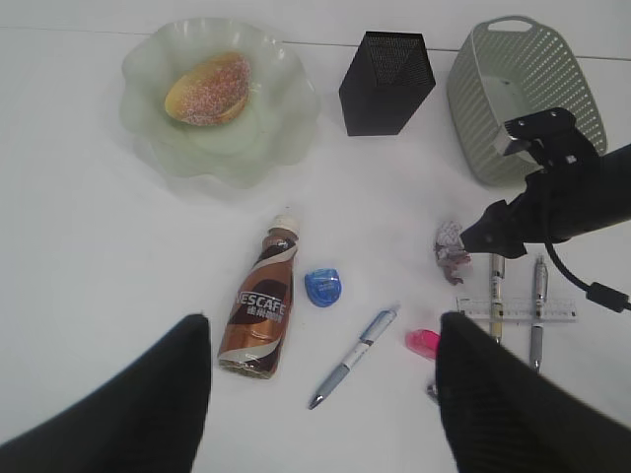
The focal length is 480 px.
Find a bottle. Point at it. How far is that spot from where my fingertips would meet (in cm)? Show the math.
Where the fingertips would meet: pixel (325, 347), depth ≈ 12.0 cm
Bottle: pixel (254, 332), depth ≈ 44.6 cm
Forward = object depth − fingertip depth = 44.6 − 12.0 = 32.6 cm
Right of the fingertips ≈ -5.9 cm
Down from the fingertips ≈ 7.2 cm
Straight-line distance = √(forward² + right² + down²) = √(32.6² + (-5.9)² + 7.2²) = 33.9 cm
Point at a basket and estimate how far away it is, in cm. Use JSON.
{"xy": [509, 74], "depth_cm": 71.4}
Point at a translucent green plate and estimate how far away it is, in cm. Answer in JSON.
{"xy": [272, 132], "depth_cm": 58.9}
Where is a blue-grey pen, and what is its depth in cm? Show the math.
Location: (385, 317)
Edge pixels: (308, 408), (395, 306)
Size in the image = √((395 − 308)² + (408 − 306)²) = 134 px
Real size ≈ 14.6 cm
Depth = focal length × real size / size in the image = 480 × 14.6 / 134 = 52.3 cm
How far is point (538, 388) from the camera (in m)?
0.084
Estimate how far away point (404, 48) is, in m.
0.575
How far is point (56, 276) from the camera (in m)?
0.481
